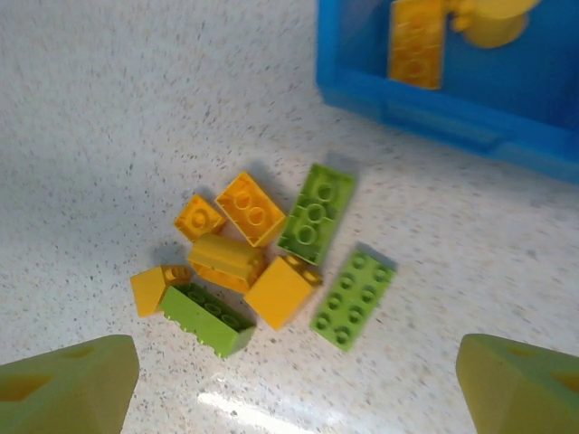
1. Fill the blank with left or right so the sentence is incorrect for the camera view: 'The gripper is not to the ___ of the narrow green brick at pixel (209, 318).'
right
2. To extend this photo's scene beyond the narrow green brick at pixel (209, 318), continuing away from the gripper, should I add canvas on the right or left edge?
left
